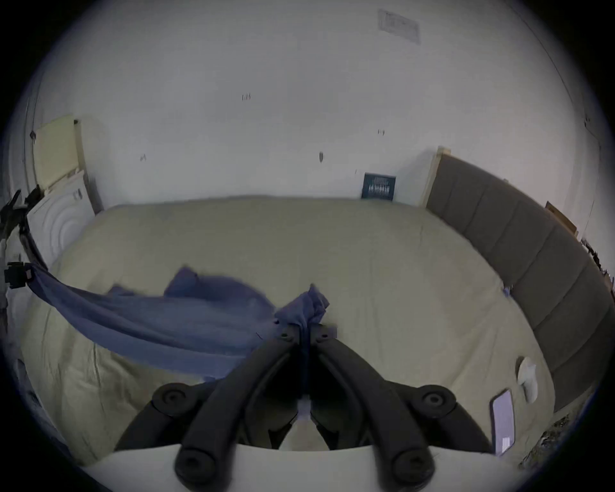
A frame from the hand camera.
What distance is the spot at (260,304) from the camera at in m? Roughly is fine. Number only.
0.32
What distance is the spot at (305,269) from the camera at in m? Roughly is fine. Number only.
0.43
What distance is the spot at (252,126) from the camera at in m? Roughly is fine. Number only.
0.66
What distance is the spot at (411,143) from the camera at in m? Roughly is fine. Number only.
0.70
What distance is the spot at (351,241) from the camera at in m? Roughly is fine. Number only.
0.54
What distance is the spot at (382,106) from the camera at in m? Roughly is fine. Number only.
0.61
What distance is the spot at (217,235) from the camera at in m? Roughly is fine. Number only.
0.53
From the spot at (382,106), how far is the spot at (351,241) in m? Roughly is fine. Number only.
0.64
